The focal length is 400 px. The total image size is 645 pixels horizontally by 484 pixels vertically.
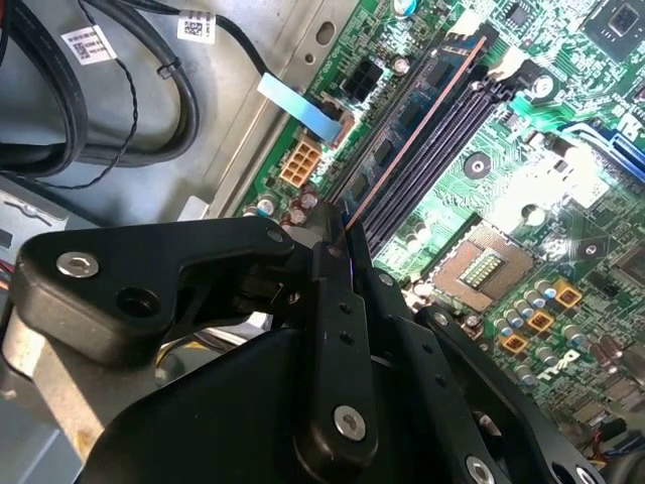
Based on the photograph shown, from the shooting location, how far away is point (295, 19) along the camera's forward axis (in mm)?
164

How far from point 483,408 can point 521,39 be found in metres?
0.14

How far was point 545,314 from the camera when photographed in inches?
8.04

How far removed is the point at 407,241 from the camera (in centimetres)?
19.3

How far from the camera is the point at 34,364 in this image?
2.65 inches

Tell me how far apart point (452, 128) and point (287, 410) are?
0.444 feet

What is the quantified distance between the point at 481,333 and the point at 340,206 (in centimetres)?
11.4

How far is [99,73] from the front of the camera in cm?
17.6

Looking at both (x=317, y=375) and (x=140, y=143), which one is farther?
(x=140, y=143)

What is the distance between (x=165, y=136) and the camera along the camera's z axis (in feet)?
0.62

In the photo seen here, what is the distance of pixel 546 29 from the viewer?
0.498 ft

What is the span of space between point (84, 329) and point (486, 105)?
0.16m

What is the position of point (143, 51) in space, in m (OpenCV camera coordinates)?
(-0.077, -0.082, 0.171)

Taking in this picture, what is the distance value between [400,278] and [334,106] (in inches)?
3.65

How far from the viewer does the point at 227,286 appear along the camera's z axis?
10.3 cm

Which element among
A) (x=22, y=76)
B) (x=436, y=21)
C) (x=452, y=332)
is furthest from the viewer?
(x=22, y=76)

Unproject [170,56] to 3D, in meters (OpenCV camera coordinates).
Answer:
(-0.062, -0.075, 0.162)

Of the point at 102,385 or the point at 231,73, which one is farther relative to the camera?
the point at 231,73

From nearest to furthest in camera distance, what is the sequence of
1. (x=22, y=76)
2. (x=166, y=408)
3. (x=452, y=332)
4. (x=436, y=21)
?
1. (x=166, y=408)
2. (x=452, y=332)
3. (x=436, y=21)
4. (x=22, y=76)

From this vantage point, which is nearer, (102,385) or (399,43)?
(102,385)

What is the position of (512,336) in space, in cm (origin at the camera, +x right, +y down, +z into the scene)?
(10.1, 5.0, 21.0)

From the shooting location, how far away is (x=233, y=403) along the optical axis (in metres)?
0.07

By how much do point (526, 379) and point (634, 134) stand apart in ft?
0.45
